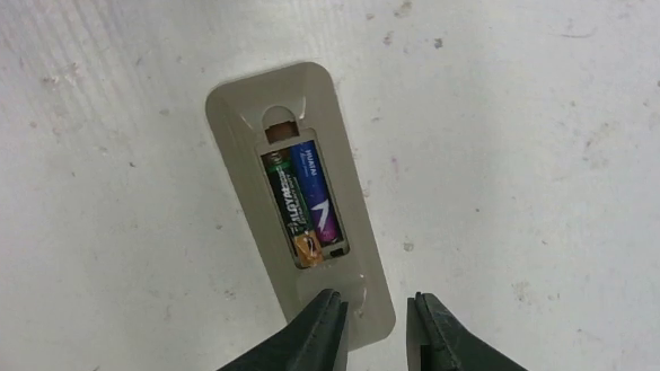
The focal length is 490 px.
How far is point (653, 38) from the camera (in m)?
0.235
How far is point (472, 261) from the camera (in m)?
0.256
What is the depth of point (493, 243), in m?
0.255
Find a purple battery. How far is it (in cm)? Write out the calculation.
Location: (307, 168)
Edges: (300, 143), (331, 242)
Size in pixels = sqrt((331 - 300)^2 + (242 - 143)^2) = 104 px
True size: about 4.3 cm
Distance = focal length * true size / size in pixels = 490 * 4.3 / 104 = 20.3 cm
